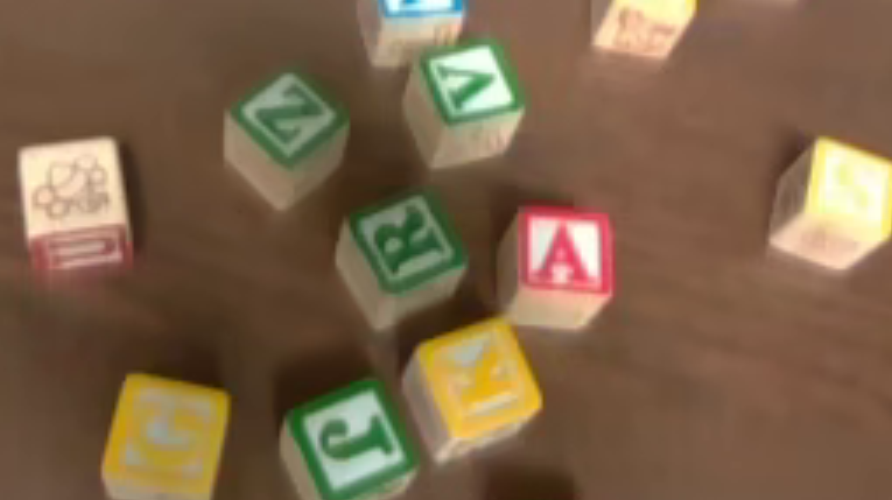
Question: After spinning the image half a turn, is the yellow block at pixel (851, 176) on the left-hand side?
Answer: yes

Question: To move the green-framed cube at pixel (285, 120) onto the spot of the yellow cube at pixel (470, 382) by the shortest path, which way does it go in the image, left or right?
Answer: right

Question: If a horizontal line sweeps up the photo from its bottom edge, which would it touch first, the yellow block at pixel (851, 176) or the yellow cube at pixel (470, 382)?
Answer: the yellow cube

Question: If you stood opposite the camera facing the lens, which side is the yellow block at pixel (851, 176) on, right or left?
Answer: left

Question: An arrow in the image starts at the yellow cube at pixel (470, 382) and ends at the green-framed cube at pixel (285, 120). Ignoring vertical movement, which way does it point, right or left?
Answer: left

